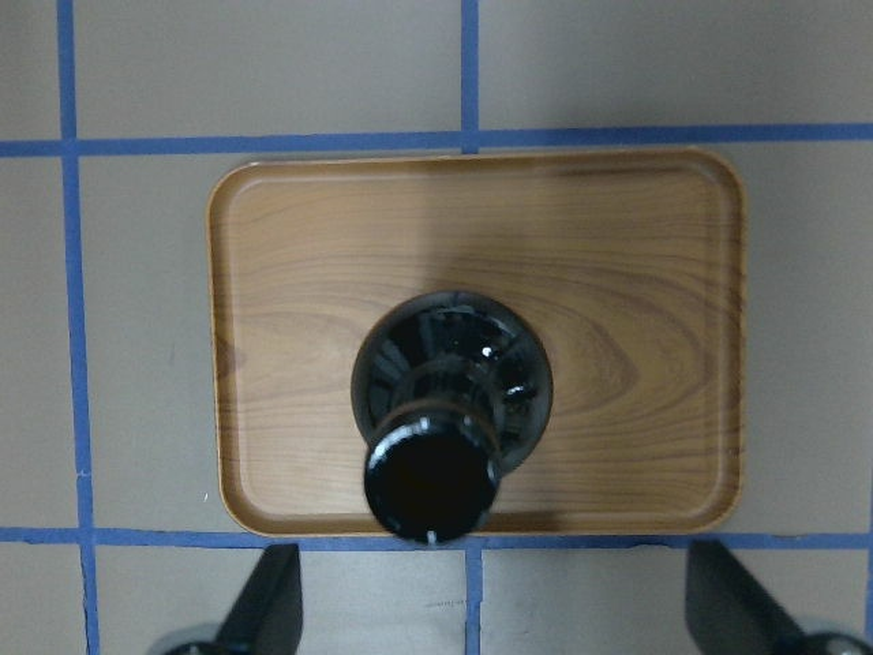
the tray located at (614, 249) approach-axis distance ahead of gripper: 22.0 cm.
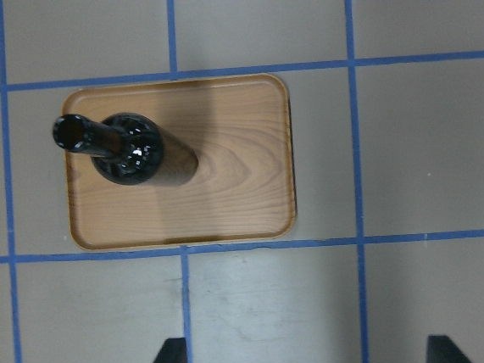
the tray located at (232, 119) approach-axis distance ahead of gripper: 39.0 cm.
